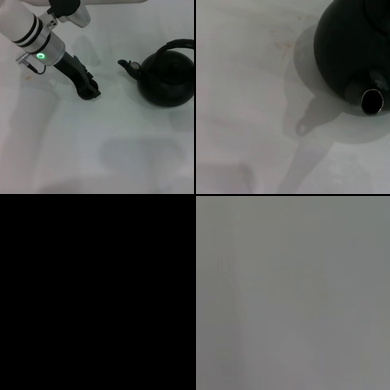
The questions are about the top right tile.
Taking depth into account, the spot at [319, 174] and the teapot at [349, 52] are 0.102 m apart.
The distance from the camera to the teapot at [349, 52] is 0.191 m.
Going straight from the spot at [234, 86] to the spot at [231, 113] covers 0.029 m.
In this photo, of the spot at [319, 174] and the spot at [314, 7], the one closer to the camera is the spot at [319, 174].
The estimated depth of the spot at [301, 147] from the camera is 0.216 m.
